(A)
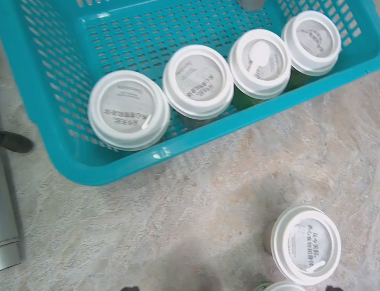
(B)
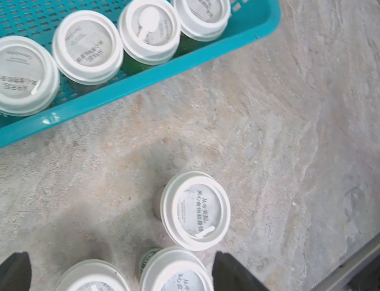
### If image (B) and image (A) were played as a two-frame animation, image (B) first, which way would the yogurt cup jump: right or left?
Right

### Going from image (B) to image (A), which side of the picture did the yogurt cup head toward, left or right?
Right

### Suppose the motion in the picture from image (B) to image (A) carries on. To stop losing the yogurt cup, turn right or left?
Right

